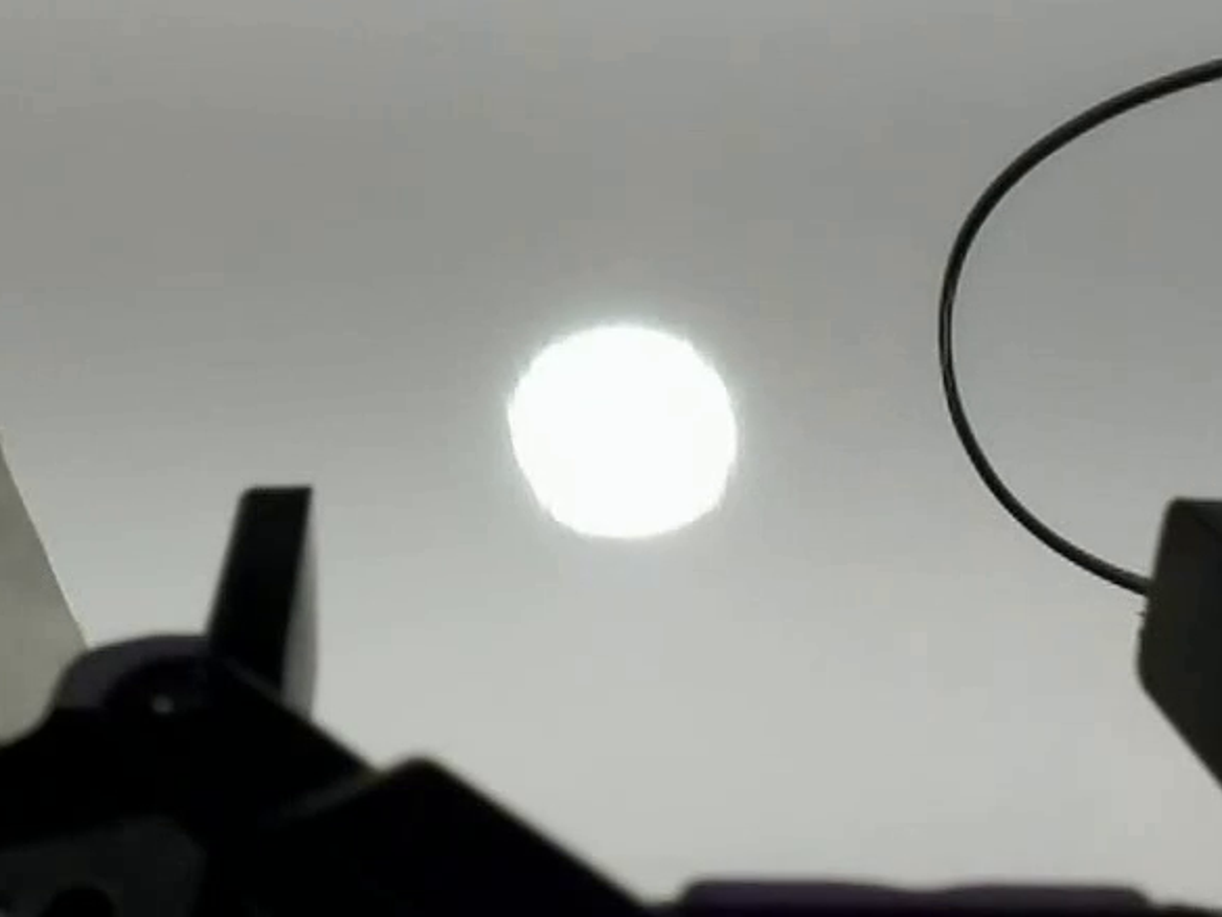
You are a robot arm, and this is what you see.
Can you tell whether the bright round glare seen at [620, 419] is broader than 20 cm? Yes or no?
=> no
What depth does the camera see the bright round glare seen at [620, 419] at? A rough figure will do.
=> approx. 59 cm
